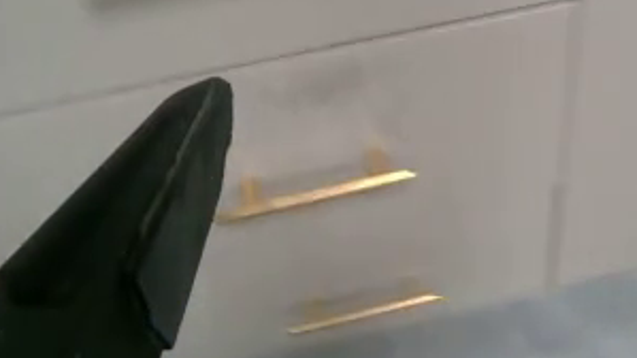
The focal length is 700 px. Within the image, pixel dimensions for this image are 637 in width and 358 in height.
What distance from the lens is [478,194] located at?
66.6cm

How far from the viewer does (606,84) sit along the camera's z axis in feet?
1.831

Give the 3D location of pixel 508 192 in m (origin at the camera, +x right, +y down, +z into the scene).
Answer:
(0.186, 0.014, 0.670)

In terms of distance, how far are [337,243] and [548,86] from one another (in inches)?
10.28

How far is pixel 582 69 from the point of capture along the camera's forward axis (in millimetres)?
537

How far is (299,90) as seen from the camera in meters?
0.508

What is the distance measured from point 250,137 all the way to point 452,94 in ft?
0.518

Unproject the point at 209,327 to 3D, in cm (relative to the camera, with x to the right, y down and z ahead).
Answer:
(-11.1, 15.7, 80.1)

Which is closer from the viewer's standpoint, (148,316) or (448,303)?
(148,316)

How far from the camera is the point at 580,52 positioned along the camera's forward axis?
520 millimetres

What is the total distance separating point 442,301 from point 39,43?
56.8 cm

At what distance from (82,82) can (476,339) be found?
58.8 cm

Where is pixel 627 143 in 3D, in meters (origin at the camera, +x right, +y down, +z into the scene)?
(0.299, -0.033, 0.641)

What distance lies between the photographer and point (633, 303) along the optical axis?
33.06 inches

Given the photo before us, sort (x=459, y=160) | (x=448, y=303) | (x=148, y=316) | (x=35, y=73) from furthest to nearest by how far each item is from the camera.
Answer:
(x=448, y=303) → (x=459, y=160) → (x=35, y=73) → (x=148, y=316)

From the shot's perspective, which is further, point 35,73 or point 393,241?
point 393,241

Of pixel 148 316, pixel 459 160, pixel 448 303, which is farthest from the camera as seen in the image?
pixel 448 303

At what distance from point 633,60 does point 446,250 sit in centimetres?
29.6

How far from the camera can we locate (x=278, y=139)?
21.60 inches

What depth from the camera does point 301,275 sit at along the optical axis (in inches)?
28.86

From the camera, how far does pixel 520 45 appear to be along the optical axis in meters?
0.504

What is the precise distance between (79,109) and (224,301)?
0.318 metres

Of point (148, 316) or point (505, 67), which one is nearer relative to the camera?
point (148, 316)
